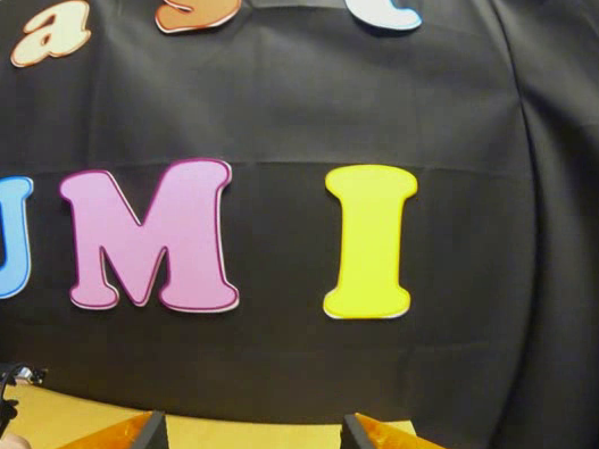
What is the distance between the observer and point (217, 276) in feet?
2.07

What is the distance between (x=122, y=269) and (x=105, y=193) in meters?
0.17

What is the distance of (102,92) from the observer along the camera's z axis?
2.069 feet

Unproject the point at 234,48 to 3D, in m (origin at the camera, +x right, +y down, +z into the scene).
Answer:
(-0.117, -0.403, 0.642)

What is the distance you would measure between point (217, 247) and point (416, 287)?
37.1 cm

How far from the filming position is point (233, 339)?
0.64 metres

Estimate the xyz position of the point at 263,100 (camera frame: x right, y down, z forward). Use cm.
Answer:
(-6.2, -26.2, 63.8)

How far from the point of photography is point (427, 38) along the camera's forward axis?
0.65m

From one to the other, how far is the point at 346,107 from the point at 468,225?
0.34 m

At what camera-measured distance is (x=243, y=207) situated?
2.069 ft

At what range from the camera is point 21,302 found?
636 millimetres

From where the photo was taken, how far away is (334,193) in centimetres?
63.1

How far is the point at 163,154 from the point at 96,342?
476 millimetres

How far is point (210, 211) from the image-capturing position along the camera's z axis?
24.64 inches

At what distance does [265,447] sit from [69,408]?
514 mm

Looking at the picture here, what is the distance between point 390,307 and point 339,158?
0.32 metres

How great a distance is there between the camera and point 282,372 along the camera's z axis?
65.0 cm

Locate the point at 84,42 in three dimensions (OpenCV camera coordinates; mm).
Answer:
(-471, -496, 632)
